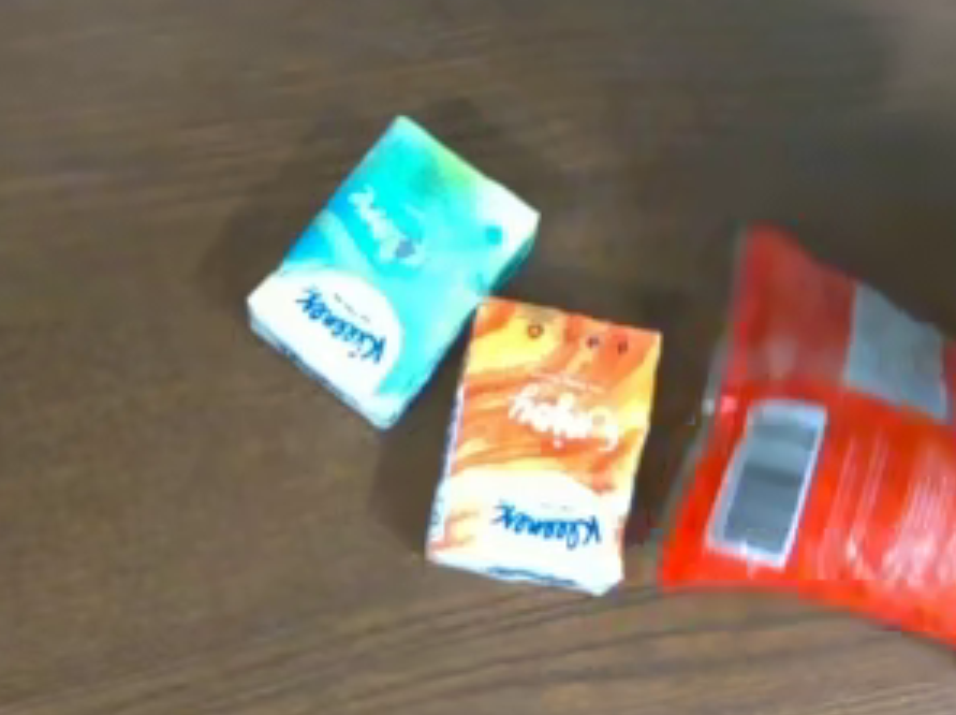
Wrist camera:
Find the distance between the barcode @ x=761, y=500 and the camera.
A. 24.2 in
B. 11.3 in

B

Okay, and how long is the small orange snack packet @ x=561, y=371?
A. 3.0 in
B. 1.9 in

A

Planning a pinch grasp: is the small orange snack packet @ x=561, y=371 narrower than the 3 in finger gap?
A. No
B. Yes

B

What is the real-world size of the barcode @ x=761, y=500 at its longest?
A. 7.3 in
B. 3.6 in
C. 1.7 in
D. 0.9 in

C

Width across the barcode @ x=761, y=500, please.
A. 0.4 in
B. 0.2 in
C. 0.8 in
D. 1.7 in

C

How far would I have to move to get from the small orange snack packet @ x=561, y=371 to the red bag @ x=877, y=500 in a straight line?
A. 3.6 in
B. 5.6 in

A

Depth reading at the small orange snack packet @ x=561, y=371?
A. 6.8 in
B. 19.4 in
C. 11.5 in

C

